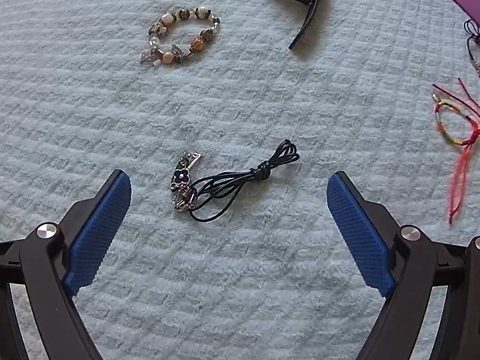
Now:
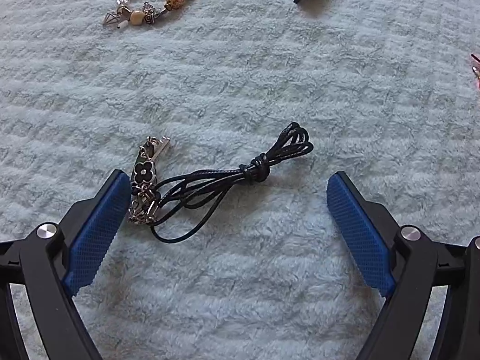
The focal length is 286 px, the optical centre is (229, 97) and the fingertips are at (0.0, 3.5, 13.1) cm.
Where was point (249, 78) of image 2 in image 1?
[255, 108]
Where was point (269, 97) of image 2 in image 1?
[269, 122]
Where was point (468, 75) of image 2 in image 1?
[427, 101]
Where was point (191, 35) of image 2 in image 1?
[211, 74]
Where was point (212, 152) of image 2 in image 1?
[231, 160]
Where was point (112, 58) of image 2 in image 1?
[150, 90]
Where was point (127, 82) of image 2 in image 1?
[165, 110]
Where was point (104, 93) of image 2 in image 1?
[147, 117]
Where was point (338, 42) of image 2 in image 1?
[321, 81]
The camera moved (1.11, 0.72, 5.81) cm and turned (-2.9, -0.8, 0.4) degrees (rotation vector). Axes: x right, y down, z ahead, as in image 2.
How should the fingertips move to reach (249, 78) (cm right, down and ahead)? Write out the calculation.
Match in image 1: (255, 108)
Lens distortion: small
Without the rotation = (255, 108) rotated by (2.9, 0.8, -0.4) degrees = (259, 93)
Disparity in y = 93 − 78 = 15 px
Pixels from centre = 93 − 97 = -4 px
Depth = (focal length × move down − pixels from centre × move ahead) / disparity = (286 × 0.72 − (-4) × 5.81) / 15 = (205.92 − (-23.24)) / 15 = 229.16 / 15 = 15.3 cm
Right of the camera = (x − centre x) × depth / focal length = (249 − 229) × 15.3 / 286 = 1.1 cm
Down from the camera = (y − centre y) × depth / focal length = (78 − 97) × 15.3 / 286 = -1.0 cm
Offset = (right, down, depth) − fingertips = (1.1, -1.0, 15.3) − (0.0, 3.5, 13.1) = (1.1, -4.5, 2.2) cm
Between the fingers? no
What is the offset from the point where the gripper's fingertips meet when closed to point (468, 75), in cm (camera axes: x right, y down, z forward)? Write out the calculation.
Match in image 1: (427, 101)
Lens distortion: too large to triangulate
Depth by eye ≈ 14.3 cm
Right of the camera ≈ 16.2 cm
Down from the camera ≈ -1.5 cm
Offset = (right, down, depth) − fingertips = (16.2, -1.5, 14.3) − (0.0, 3.5, 13.1) = (16.2, -5.0, 1.2) cm
Between the fingers? no
